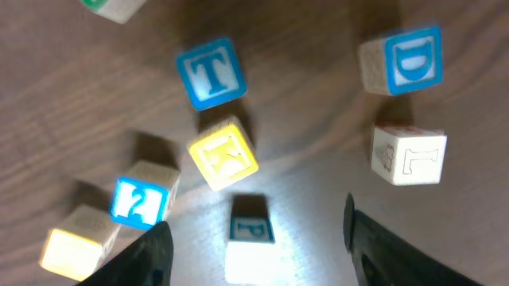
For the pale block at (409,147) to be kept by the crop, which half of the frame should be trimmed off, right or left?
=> left
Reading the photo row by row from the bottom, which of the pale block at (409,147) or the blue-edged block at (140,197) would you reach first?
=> the blue-edged block
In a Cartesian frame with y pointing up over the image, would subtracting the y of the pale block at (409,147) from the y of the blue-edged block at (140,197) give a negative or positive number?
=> negative
